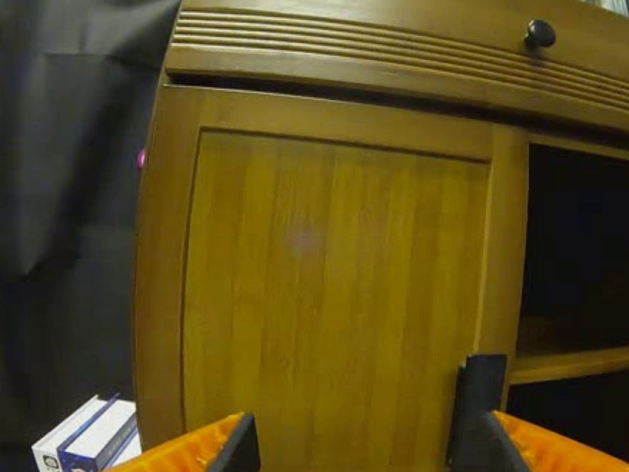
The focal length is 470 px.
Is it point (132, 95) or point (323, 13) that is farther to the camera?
point (132, 95)

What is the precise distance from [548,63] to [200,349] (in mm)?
347

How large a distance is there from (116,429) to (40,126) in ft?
1.824

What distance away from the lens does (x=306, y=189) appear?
0.287m

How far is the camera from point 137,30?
2.275 feet

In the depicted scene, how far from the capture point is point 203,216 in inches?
10.94

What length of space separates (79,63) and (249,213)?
0.603 metres

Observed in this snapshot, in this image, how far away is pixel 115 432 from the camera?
0.327 m

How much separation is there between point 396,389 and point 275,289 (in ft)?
0.379

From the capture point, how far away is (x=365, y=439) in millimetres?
296

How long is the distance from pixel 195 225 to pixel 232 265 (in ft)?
0.119

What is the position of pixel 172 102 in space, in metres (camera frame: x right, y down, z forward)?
(-0.093, -0.095, 0.272)

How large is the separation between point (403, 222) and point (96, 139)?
592 mm

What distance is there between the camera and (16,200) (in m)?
0.618

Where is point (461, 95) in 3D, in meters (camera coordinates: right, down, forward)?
(0.100, -0.111, 0.290)

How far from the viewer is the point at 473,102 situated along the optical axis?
11.48 inches

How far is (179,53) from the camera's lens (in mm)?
274

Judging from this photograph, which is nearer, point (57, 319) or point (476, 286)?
point (476, 286)

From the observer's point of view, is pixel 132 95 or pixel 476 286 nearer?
pixel 476 286

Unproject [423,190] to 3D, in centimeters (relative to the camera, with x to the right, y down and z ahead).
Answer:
(7.2, -3.4, 29.5)

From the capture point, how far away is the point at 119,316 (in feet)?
2.335
